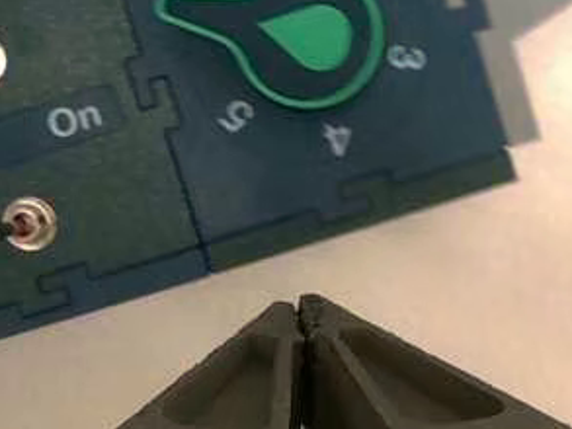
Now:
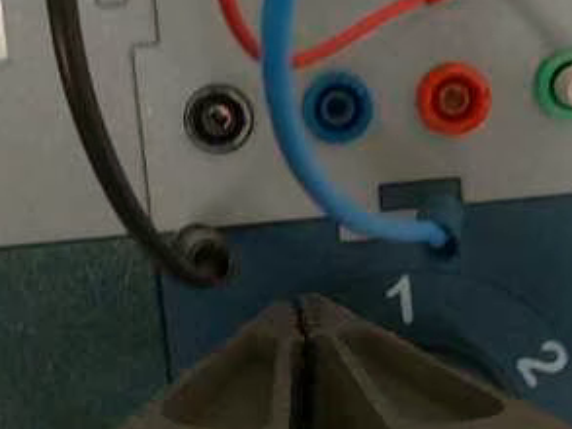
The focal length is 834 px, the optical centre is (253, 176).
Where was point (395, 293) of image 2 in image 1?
out of view
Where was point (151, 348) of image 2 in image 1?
[118, 16]
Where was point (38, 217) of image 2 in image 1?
out of view
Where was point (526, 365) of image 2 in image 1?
out of view
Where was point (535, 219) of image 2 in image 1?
out of view
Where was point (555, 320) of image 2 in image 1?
out of view
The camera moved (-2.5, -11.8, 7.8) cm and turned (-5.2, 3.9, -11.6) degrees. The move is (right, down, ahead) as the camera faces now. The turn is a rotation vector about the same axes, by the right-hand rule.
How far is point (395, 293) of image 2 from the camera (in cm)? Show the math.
Same point in image 1: out of view, so can't triangulate
Estimated depth ≈ 16.9 cm
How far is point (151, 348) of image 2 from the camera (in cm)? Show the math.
Same point in image 1: (118, 16)
Lens distortion: small
With the camera's turn undone = (118, 16) rotated by (5.2, -3.9, 11.6) degrees = (100, -97)
Disparity in y = -97 - 348 = -445 px
Pixels from centre = -97 - 176 = -273 px
Depth = (focal length · move down - pixels from centre · move ahead) / disparity = (834 · (-11.8) - (-273) · 7.8) / (-445) = (-9841.2 - (-2129.4)) / (-445) = -7711.8 / (-445) = 17.3 cm
